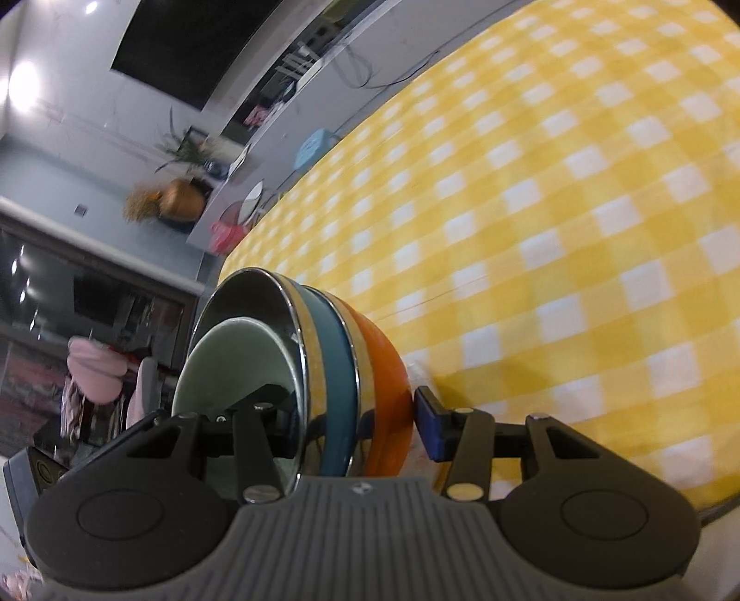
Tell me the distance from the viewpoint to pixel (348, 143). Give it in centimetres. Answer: 52.4
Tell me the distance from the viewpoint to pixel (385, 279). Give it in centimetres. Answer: 34.2
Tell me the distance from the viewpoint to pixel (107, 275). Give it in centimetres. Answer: 217.4
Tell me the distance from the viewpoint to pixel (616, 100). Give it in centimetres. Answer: 19.4
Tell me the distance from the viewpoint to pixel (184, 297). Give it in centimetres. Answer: 260.3
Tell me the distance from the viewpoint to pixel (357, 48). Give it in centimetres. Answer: 124.2
